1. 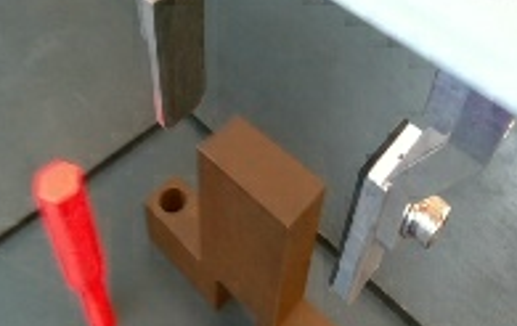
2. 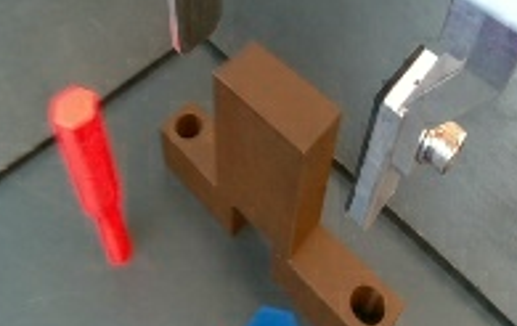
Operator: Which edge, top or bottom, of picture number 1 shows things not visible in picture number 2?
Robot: Top
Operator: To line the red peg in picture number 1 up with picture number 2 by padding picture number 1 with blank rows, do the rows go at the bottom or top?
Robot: Bottom
